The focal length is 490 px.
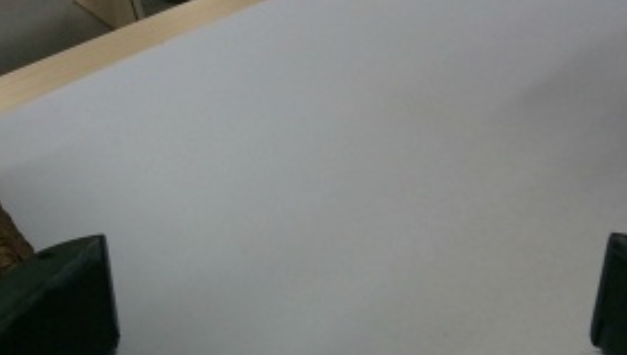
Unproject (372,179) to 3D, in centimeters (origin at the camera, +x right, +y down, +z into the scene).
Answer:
(4.0, 0.2, 34.0)

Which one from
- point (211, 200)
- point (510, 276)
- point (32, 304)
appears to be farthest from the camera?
point (211, 200)

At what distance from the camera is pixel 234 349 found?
0.25 meters

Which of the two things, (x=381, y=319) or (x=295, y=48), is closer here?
(x=381, y=319)

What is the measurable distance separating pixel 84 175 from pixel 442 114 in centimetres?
27.3

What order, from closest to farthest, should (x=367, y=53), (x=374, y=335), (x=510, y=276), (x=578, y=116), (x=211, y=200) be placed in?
(x=374, y=335) < (x=510, y=276) < (x=211, y=200) < (x=578, y=116) < (x=367, y=53)

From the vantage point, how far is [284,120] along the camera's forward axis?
1.292 feet

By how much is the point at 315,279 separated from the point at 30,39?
7.025 ft

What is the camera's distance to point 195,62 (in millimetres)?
463

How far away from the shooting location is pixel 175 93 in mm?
427

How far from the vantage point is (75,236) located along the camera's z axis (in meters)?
0.31

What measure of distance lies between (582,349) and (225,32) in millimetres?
415

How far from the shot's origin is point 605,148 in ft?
1.16

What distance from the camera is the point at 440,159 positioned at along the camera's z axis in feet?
1.16

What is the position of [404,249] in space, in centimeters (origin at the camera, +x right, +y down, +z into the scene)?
(5.5, 4.4, 29.5)

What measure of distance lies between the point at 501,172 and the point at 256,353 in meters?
0.21

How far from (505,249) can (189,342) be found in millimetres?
191

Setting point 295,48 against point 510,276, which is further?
point 295,48

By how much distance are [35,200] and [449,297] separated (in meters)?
0.28

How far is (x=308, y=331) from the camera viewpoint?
25.5cm

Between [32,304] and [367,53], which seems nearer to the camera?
[32,304]

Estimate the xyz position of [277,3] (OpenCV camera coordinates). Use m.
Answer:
(-0.039, -0.187, 0.545)

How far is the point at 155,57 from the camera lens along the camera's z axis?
47.3 centimetres
